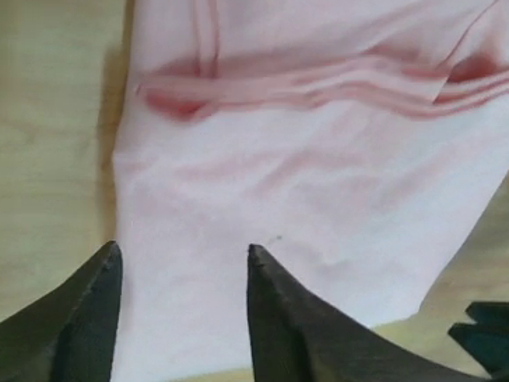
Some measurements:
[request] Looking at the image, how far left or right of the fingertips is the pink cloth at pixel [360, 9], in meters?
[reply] right: 0.06 m
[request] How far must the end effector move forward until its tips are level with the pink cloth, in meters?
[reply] about 0.09 m
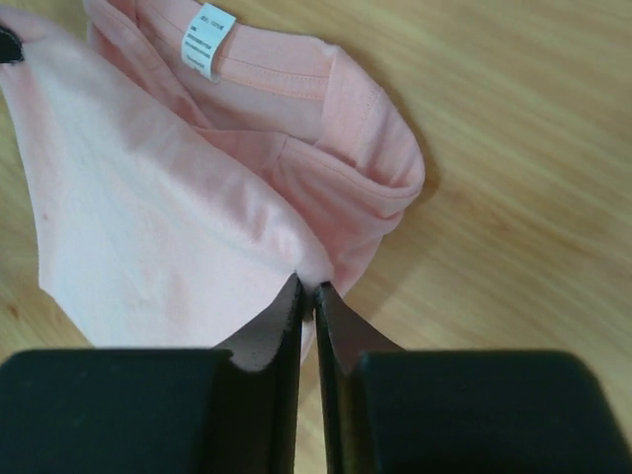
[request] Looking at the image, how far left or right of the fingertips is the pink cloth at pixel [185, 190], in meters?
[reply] left: 0.06 m
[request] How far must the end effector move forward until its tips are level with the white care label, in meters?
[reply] about 0.13 m
